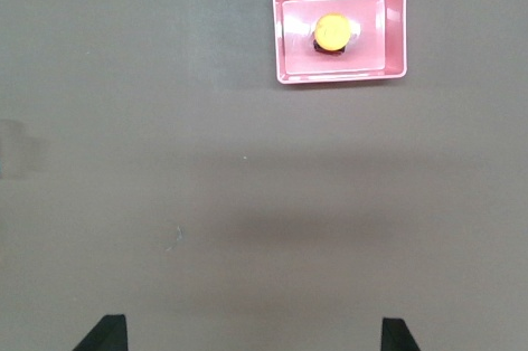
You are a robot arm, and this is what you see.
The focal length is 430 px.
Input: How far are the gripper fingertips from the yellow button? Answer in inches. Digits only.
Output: 14.4
